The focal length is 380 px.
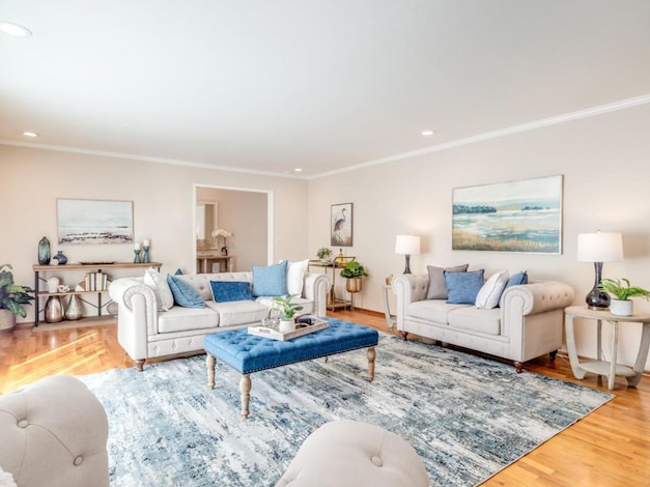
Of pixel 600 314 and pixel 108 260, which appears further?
pixel 108 260

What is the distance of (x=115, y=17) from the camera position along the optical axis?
88.6 inches

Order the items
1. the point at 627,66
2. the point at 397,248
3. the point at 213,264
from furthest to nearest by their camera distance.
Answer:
the point at 213,264 > the point at 397,248 > the point at 627,66

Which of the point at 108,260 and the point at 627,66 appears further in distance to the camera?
the point at 108,260

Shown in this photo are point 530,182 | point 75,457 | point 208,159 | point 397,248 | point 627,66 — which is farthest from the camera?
point 208,159

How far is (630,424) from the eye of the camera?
261 centimetres

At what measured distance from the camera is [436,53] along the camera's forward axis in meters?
2.67

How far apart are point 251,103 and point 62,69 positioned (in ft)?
4.95

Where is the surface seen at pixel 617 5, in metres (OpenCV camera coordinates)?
(1.63, -1.33, 2.12)

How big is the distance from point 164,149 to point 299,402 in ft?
14.3

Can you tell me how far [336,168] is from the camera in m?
7.05

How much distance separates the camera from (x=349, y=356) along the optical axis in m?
4.03

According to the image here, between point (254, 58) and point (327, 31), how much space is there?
25.4 inches

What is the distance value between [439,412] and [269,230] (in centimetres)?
546

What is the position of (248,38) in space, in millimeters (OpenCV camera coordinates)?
(-502, -1342, 2506)

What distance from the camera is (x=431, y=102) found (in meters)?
3.62

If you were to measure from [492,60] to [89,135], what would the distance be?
4.72 metres

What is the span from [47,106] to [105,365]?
264cm

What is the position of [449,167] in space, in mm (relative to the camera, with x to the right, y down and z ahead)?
(1704, -1043, 5228)

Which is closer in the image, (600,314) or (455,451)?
(455,451)

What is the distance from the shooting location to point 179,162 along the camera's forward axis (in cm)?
648

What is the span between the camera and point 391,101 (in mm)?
3591

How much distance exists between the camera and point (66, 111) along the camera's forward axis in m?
3.96
